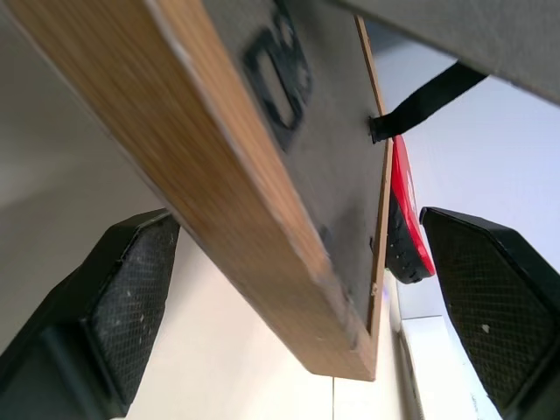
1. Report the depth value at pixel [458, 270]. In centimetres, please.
8.3 cm
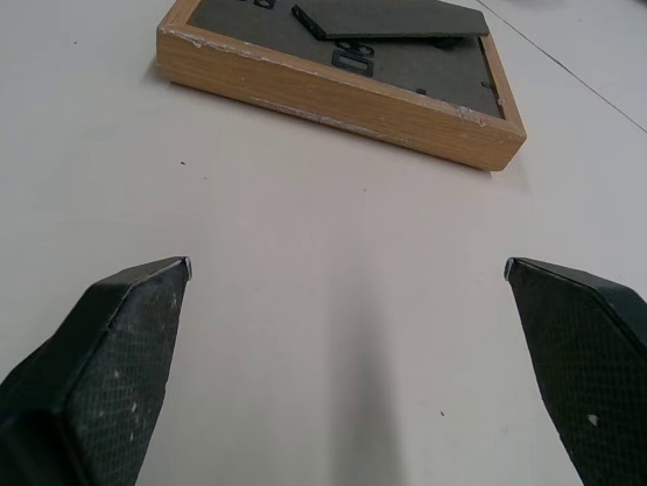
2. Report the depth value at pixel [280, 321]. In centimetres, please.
13.6 cm
